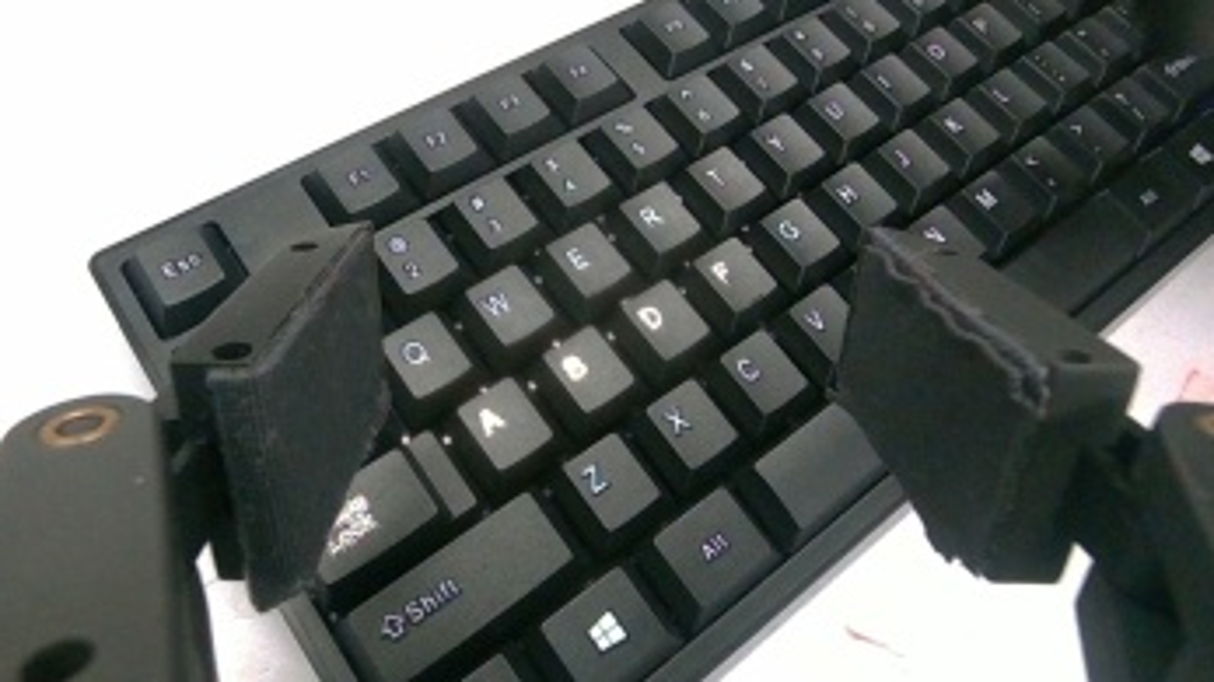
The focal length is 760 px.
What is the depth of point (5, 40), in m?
0.186
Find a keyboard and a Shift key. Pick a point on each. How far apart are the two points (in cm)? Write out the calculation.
Keyboard: at (620, 484), depth ≈ 13.3 cm
Shift key: at (425, 624), depth ≈ 12.0 cm
Difference in the image plane ≈ 3.8 cm
Depth difference = 13.3 − 12.0 = 1.3 cm
Total distance = √(difference in the image plane² + depth difference²) = √(3.8² + 1.3²) = 4.0 cm
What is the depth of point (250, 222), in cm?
15.1
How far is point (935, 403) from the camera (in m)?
0.086
